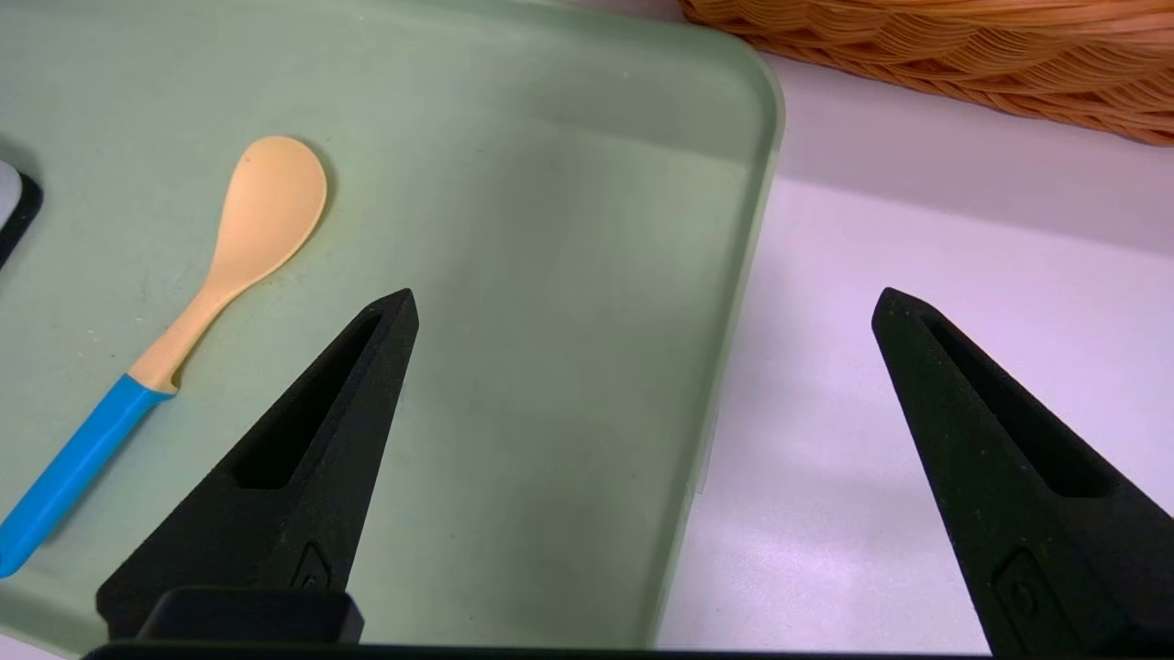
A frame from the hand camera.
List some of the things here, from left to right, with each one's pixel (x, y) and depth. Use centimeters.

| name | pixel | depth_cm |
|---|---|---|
| black and white object | [20, 197] | 23.5 |
| blue handled spoon | [276, 195] | 22.3 |
| green tray | [569, 200] | 22.0 |
| brown wicker basket | [1105, 65] | 16.1 |

